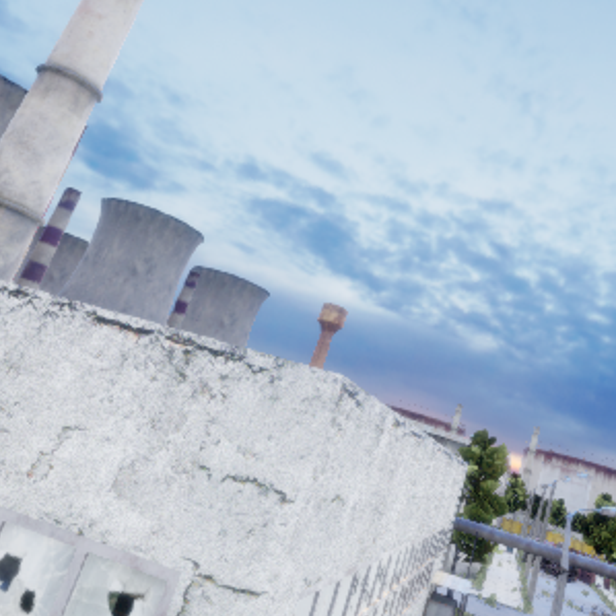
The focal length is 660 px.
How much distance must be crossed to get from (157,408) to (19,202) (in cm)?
2223

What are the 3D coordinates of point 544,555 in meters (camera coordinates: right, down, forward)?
(11.64, 11.92, 31.58)

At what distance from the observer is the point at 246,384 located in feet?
30.1

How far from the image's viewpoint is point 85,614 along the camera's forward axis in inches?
687

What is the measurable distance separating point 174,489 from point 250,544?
4.10ft

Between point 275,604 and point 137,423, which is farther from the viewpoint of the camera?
point 137,423

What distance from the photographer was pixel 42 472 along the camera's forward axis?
9.70 m

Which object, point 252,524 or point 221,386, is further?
point 221,386

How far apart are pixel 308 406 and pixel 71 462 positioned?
10.7 ft

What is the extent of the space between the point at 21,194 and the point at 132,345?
21.6 meters

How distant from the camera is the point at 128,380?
9.71 metres

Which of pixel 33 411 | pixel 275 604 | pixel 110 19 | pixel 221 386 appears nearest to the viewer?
pixel 275 604

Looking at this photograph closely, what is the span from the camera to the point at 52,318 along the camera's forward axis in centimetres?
1033

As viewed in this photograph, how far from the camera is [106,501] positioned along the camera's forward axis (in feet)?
30.6

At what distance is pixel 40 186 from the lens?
2929cm

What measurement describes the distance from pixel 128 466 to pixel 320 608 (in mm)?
25113

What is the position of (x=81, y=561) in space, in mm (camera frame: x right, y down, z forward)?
(-2717, 3127, 9248)

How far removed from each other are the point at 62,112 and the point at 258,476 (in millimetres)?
25098

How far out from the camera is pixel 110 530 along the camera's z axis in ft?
30.2

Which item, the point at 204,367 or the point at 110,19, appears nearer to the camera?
the point at 204,367

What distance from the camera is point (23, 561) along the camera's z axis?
1549cm

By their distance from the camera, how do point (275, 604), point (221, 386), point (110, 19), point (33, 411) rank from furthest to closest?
point (110, 19) → point (33, 411) → point (221, 386) → point (275, 604)

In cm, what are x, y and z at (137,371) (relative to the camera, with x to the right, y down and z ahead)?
(-223, 82, 970)
